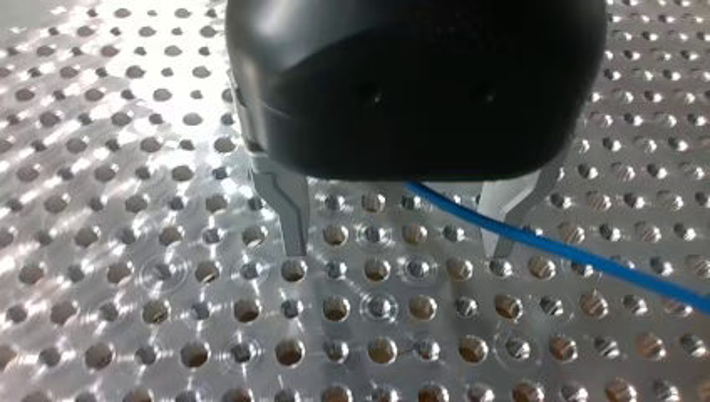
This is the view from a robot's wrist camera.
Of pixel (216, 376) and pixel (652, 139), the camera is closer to pixel (216, 376).
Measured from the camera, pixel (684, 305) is 169 mm away.
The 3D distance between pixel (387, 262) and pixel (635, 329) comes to 82 mm.
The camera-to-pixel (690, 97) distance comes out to 227 mm.
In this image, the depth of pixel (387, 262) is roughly 175 mm.
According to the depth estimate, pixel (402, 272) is 173 mm from the camera.
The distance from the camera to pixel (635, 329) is 164 mm.
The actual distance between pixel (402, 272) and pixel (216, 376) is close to 67 mm.
